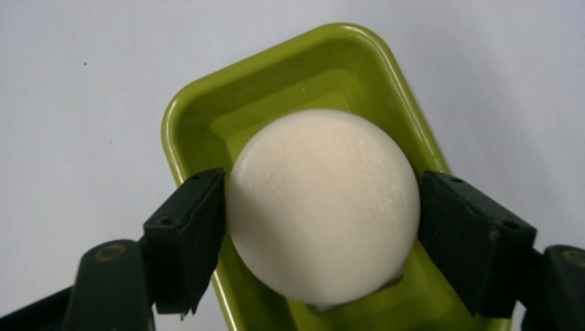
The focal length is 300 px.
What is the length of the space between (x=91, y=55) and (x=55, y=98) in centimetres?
2.9

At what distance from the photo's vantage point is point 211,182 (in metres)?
0.084

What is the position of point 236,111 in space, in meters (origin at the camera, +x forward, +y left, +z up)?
(0.127, 0.024, 0.023)

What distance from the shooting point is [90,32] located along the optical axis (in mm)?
161

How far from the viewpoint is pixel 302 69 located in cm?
12.0

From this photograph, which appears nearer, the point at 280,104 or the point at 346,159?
the point at 346,159

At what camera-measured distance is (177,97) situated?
0.112 meters

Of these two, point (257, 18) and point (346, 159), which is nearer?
point (346, 159)

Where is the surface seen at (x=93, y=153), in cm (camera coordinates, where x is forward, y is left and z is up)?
(15.2, 10.1, 0.6)

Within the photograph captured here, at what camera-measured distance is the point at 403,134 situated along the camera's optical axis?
0.355 ft

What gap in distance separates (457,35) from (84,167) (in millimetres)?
195

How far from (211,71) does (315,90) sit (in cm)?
5.7

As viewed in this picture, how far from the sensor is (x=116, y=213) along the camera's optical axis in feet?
0.482

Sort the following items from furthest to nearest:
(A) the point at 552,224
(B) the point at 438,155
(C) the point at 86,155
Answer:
1. (C) the point at 86,155
2. (A) the point at 552,224
3. (B) the point at 438,155

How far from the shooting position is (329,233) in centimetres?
7.7

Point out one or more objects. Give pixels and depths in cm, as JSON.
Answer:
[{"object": "white round block", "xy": [324, 206], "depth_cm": 7.7}, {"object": "tray", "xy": [200, 116], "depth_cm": 12.0}]

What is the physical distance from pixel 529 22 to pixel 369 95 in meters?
0.091

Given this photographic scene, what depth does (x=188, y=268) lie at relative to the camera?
68 mm
